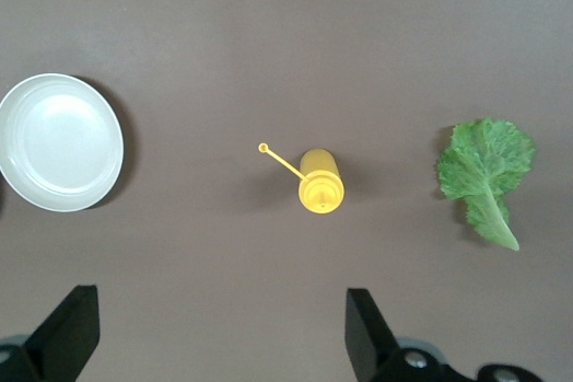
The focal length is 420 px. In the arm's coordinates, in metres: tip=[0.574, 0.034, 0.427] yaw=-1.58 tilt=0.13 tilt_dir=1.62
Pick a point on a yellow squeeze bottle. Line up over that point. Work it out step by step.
Yellow squeeze bottle: at (320, 192)
Where the gripper would land: (283, 149)
Error right in the image ~ 0.046 m
Error up in the image ~ -0.025 m
Image right, in the arm's axes = (cos(yaw), sin(yaw)) = (cos(-1.58), sin(-1.58)) = (-0.009, -1.000)
Image up, in the arm's axes = (-sin(yaw), cos(yaw)) = (1.000, -0.009)
Move = error right * image right + error up * image up = 0.046 * (-0.009, -1.000) + (-0.025) * (1.000, -0.009) = (-0.025, -0.046) m
New position = tip + move = (0.574, 0.034) + (-0.025, -0.046) = (0.549, -0.012) m
Distance to move = sqrt((-0.025)**2 + (-0.046)**2) = 0.052 m
Lined up already (within 0.02 m)? 0.052 >= 0.02, so no
